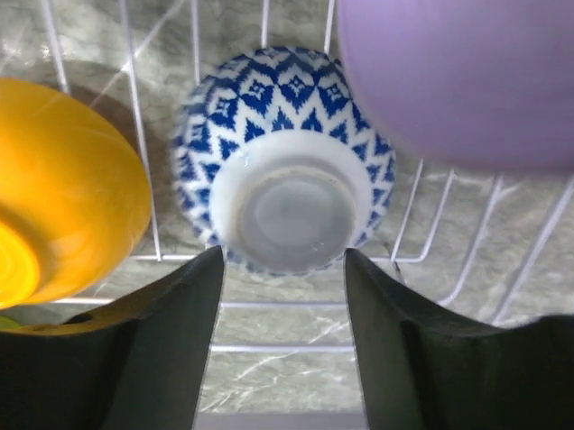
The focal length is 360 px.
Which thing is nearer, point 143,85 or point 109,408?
point 109,408

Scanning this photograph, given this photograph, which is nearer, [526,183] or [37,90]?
[37,90]

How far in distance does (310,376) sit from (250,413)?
0.254ft

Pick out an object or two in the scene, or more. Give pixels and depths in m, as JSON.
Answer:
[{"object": "upturned blue-patterned bowl", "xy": [288, 170], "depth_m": 0.132}]

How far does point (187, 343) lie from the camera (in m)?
0.10

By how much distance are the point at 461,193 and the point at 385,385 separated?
0.18 meters

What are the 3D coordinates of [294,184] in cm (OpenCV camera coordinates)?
(0.3, -1.2, 13.3)

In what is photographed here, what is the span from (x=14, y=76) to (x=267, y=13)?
133 millimetres

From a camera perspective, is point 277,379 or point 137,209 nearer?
point 137,209

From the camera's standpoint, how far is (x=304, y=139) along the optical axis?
0.13 metres

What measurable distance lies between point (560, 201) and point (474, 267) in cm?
7.2

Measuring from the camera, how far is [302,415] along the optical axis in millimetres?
350

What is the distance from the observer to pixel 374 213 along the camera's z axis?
0.16 metres

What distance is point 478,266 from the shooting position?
263mm

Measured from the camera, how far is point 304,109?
135mm

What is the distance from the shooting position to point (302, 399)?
336 millimetres

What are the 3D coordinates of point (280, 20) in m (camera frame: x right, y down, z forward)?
(-0.003, -0.097, 0.174)

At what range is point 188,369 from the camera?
0.338 feet
